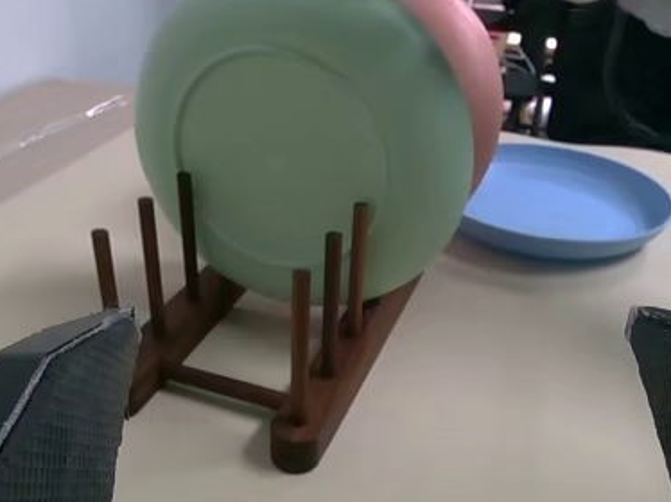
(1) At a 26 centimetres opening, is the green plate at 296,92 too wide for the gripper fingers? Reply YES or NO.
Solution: NO
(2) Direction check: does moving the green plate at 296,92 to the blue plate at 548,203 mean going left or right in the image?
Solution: right
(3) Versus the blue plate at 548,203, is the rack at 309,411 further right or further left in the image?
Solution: left
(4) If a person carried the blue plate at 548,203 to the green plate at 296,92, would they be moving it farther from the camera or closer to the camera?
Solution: closer
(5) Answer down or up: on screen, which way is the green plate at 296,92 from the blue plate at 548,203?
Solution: up
